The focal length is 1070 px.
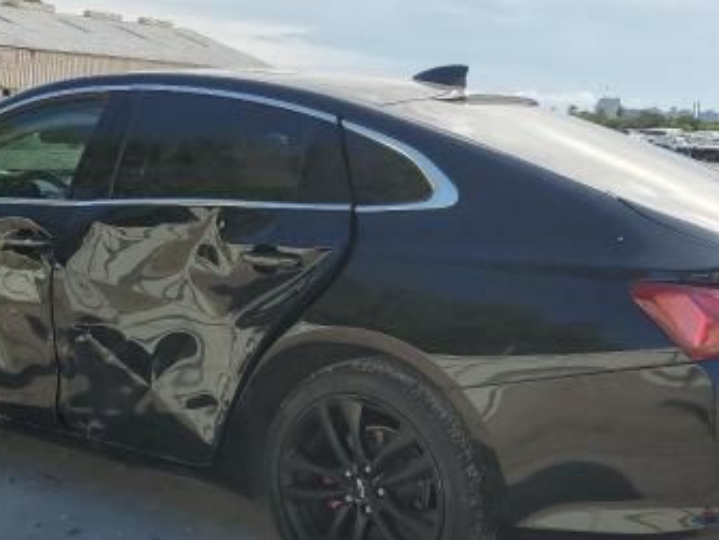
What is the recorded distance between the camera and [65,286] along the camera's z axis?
3768 mm

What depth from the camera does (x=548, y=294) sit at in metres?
2.89

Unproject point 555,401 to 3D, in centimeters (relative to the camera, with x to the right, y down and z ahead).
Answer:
(52, 35, 287)

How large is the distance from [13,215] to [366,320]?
158 centimetres

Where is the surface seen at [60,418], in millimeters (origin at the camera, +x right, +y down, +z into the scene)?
(-1093, 544, 3846)

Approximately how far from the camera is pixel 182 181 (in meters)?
3.61

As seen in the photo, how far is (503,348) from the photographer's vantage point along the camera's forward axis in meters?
2.93

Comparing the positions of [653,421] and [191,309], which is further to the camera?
[191,309]

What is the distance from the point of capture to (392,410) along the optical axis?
3112 mm

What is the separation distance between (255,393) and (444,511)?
0.74m

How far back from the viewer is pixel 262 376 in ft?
11.1

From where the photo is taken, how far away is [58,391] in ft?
12.6

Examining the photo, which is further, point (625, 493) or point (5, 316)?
point (5, 316)

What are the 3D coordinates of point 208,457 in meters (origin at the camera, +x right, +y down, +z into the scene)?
(-0.50, 0.62, 3.51)

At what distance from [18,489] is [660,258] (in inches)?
102

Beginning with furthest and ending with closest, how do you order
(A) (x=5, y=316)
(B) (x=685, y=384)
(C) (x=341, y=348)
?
(A) (x=5, y=316), (C) (x=341, y=348), (B) (x=685, y=384)

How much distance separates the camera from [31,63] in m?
47.8

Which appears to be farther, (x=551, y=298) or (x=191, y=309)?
(x=191, y=309)

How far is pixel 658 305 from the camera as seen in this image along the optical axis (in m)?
2.77

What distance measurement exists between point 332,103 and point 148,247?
2.57 ft

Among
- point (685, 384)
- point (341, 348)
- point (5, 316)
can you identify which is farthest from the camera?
point (5, 316)

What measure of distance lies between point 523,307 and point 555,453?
402 mm

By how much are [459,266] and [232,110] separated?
1071 mm
